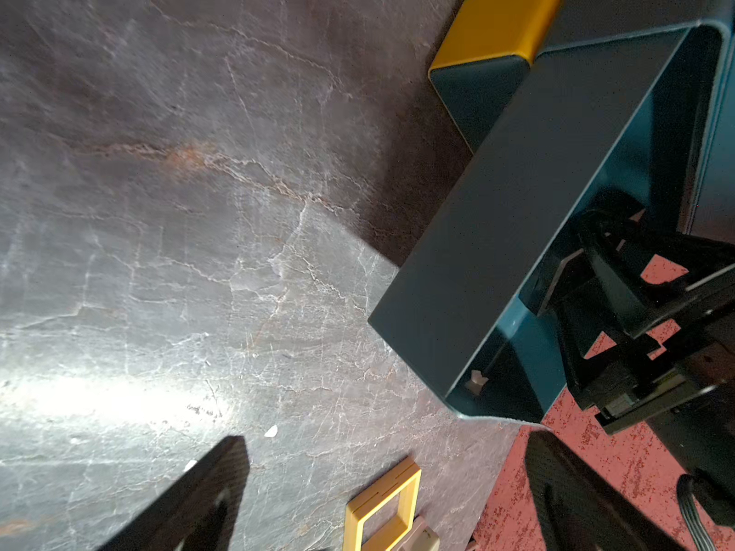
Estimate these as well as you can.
How much more distant from the viewpoint is the spot at pixel 326,519 than the spot at pixel 287,390 in cm?

~7.1 centimeters

How much more distant from the viewpoint is the spot at pixel 351,165 than the spot at pixel 563,174 in cm?

~7.6 centimeters

How much more distant from the viewpoint is the spot at pixel 143,285 than the spot at pixel 549,464 in cm?

~6.8 centimeters

So how far away from us is the spot at pixel 84,445 in this picture in cm?

~15.2 centimeters

Tell me how far it is between the spot at pixel 549,464 and the spot at pixel 326,519. [cm]

~27.9 centimeters

